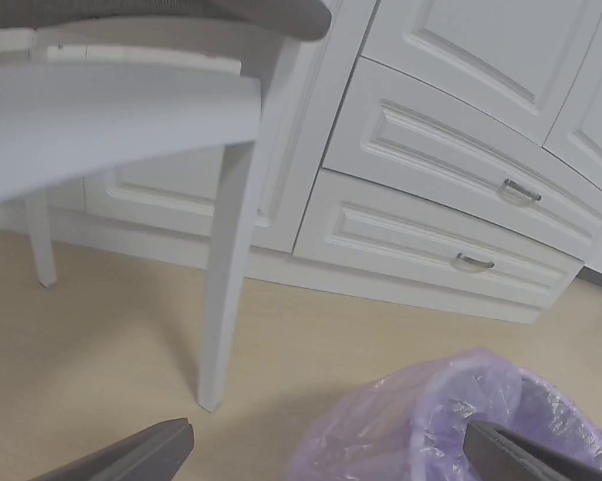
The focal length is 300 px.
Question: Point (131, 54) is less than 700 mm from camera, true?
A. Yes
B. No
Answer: A

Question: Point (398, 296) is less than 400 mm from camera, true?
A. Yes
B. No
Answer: B

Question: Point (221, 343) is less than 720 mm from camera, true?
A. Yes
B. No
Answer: A

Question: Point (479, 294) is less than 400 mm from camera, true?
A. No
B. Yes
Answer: A

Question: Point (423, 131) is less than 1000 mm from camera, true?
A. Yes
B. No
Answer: A

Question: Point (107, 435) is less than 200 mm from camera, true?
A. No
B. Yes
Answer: A

